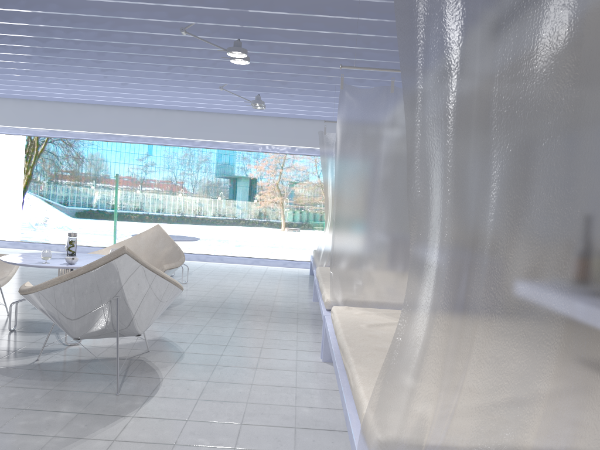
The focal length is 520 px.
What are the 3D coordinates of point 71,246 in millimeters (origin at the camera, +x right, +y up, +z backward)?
(-1629, -157, -3710)

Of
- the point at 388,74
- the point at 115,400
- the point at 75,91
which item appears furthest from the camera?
the point at 75,91

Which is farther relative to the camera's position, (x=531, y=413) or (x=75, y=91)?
(x=75, y=91)

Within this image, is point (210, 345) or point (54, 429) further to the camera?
point (210, 345)

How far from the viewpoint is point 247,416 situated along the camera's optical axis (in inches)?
97.9

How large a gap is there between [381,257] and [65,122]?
688cm

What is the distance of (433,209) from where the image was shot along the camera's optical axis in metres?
1.30

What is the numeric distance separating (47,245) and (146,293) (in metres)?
6.71

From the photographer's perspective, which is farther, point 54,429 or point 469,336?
point 54,429

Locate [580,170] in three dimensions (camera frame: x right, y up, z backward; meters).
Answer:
(0.68, 0.13, -1.26)

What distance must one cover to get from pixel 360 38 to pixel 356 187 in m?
1.77

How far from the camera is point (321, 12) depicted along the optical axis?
152 inches

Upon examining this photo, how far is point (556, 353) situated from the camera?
1264 millimetres

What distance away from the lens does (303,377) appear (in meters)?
3.13

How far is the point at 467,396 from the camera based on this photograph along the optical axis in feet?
4.31

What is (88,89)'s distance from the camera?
7356 mm

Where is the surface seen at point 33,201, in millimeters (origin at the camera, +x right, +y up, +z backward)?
(-5272, 457, -10263)

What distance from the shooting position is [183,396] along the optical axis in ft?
8.80

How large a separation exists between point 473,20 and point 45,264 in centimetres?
305

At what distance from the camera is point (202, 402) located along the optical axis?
262 centimetres

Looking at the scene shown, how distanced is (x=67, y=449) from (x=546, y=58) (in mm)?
2142

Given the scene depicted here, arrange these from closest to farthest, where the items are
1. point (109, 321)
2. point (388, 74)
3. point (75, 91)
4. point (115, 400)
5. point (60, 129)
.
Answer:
point (115, 400) < point (109, 321) < point (388, 74) < point (75, 91) < point (60, 129)

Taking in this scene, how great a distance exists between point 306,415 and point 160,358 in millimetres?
1182
